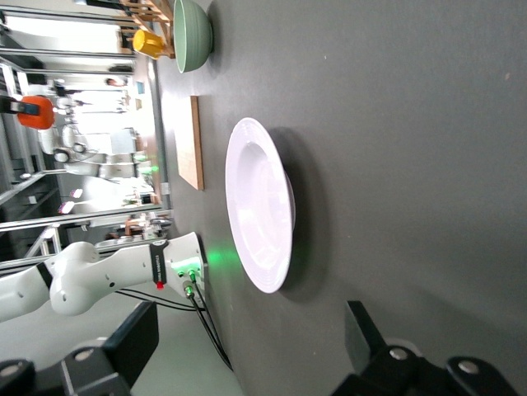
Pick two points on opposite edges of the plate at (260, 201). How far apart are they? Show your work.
Actual size ≈ 20.5 cm
Edges: (249, 118), (271, 292)
Size in the image = √((271 - 249)² + (292 - 118)²) = 175 px
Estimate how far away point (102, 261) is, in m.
0.866
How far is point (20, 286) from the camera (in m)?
0.844
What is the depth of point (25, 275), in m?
0.859
